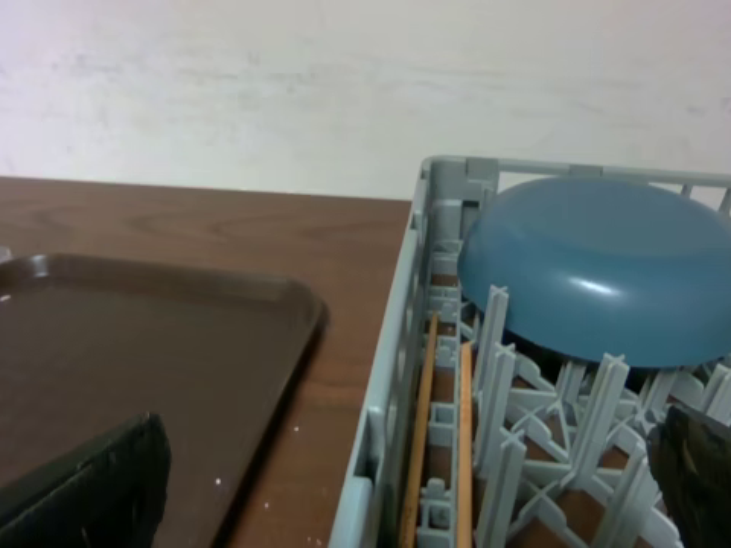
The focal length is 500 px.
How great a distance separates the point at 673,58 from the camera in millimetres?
494

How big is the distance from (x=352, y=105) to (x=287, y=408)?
0.370 m

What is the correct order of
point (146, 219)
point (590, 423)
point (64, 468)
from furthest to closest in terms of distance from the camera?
point (146, 219) → point (590, 423) → point (64, 468)

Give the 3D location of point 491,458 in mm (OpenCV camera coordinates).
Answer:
(69, 101, 266)

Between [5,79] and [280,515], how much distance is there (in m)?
0.626

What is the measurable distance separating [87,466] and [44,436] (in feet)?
0.922

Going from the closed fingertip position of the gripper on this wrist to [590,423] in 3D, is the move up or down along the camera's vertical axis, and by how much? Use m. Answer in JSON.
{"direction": "down", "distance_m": 0.042}

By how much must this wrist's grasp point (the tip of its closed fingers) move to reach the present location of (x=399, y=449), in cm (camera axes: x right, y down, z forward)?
(0.9, 4.9, 13.8)

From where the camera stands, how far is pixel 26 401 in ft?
1.087

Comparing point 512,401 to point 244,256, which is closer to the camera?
point 512,401

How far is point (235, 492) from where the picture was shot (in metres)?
0.270

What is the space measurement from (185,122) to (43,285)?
10.09 inches

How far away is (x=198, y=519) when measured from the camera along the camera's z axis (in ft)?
0.852

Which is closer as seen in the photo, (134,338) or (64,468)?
(64,468)

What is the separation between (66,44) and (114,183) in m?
0.165

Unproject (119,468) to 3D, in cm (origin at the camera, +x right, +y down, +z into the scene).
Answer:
(-4.0, 3.1, 8.3)

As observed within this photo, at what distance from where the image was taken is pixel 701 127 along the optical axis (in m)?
0.523

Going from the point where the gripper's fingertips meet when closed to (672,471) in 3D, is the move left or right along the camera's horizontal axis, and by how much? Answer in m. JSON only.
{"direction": "right", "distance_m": 0.049}

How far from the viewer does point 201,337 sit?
0.386m

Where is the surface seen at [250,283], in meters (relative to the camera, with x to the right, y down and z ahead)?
(-0.098, 0.008, 0.434)

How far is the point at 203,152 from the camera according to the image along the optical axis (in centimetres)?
62.3

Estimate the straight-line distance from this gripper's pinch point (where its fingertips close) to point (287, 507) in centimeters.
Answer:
20.0

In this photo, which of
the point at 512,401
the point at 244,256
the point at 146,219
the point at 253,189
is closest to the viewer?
the point at 512,401

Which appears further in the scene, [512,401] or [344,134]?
[344,134]

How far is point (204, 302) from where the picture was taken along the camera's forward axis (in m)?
0.426

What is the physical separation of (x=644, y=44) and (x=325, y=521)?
0.538 metres

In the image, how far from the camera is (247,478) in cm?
28.2
